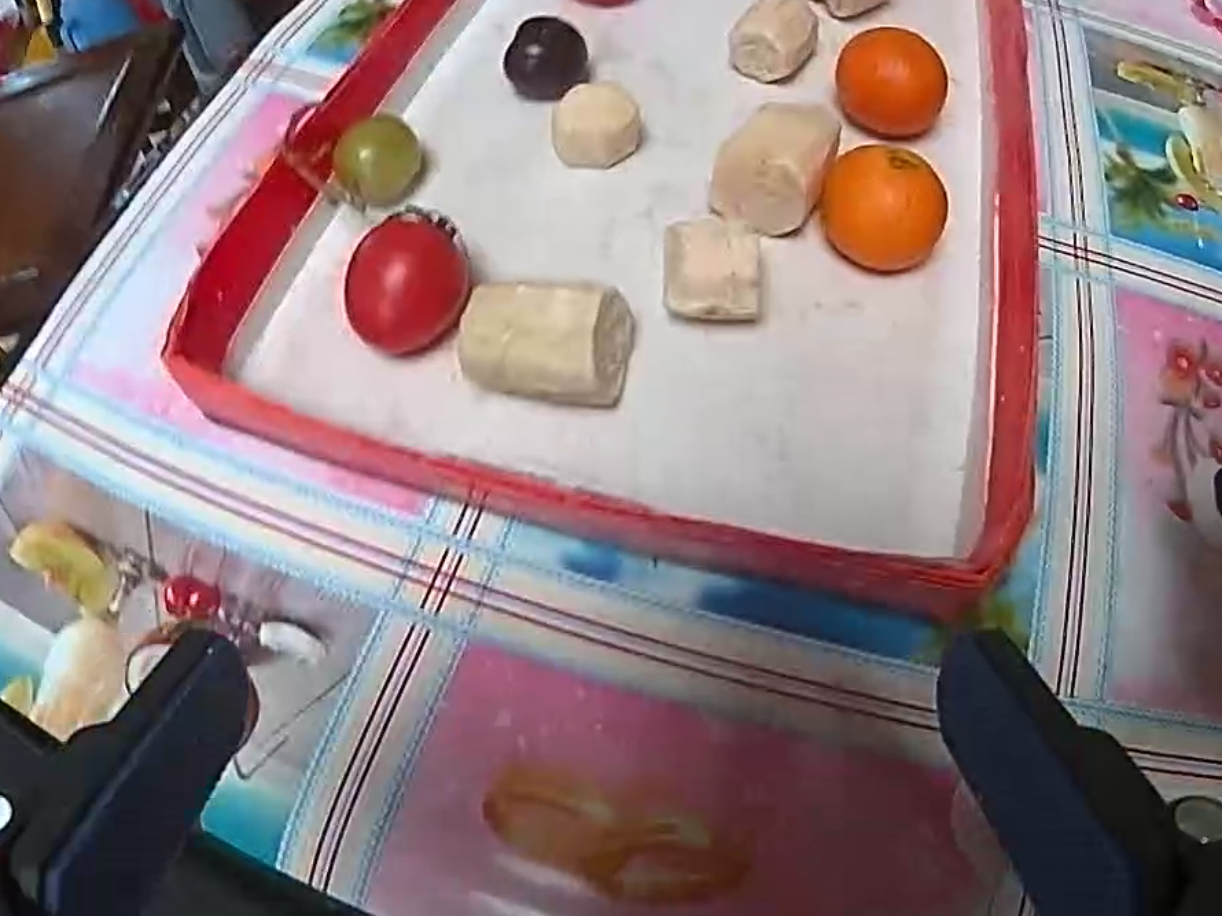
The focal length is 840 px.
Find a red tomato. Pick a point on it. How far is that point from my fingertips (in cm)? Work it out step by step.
Where the fingertips would meet: at (587, 611), depth ≈ 13.1 cm
Red tomato: at (407, 280), depth ≈ 19.7 cm
Ahead = object depth − fingertip depth = 19.7 − 13.1 = 6.6 cm
Right of the fingertips ≈ -4.3 cm
Down from the fingertips ≈ -6.1 cm
Straight-line distance = √(ahead² + right² + down²) = √(6.6² + (-4.3)² + (-6.1)²) = 10.0 cm
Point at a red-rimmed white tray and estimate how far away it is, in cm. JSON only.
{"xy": [849, 441], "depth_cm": 19.2}
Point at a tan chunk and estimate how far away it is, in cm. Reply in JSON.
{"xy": [765, 180], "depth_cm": 20.9}
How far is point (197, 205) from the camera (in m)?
0.245
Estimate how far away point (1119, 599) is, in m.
0.166
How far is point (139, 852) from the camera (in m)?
0.068
